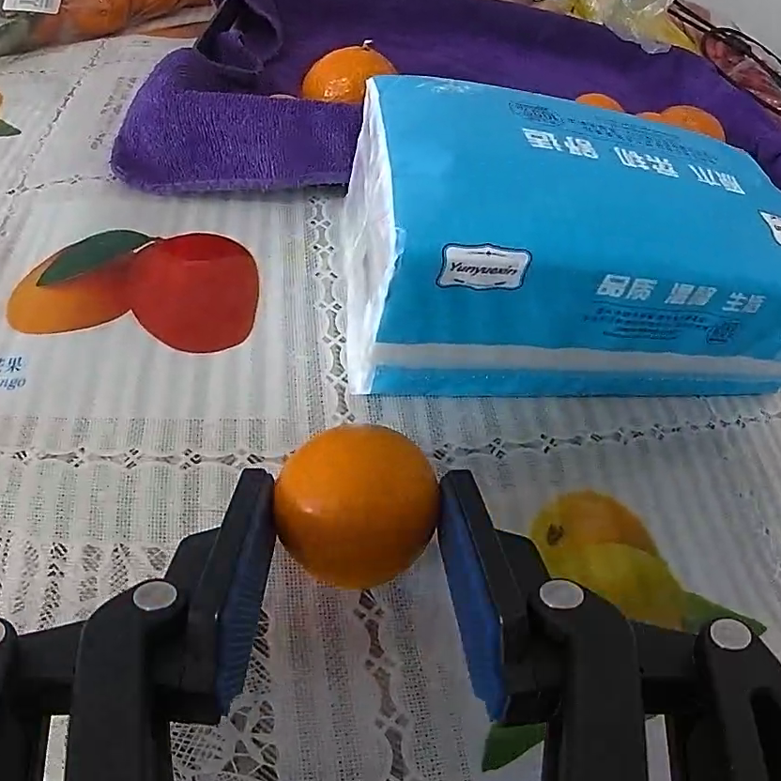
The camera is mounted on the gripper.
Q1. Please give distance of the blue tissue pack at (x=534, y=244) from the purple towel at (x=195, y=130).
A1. About 13.0 cm

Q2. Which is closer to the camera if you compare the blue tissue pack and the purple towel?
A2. The blue tissue pack

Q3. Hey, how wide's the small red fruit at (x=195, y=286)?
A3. About 4.0 cm

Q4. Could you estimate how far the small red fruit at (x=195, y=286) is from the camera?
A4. About 17.5 cm

